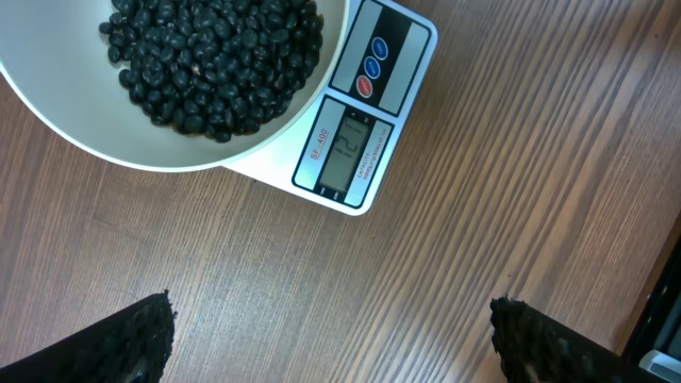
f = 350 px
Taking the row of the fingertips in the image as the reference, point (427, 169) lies above it.
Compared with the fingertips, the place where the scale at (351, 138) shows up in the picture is higher.
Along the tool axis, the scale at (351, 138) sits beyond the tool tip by 17 centimeters.
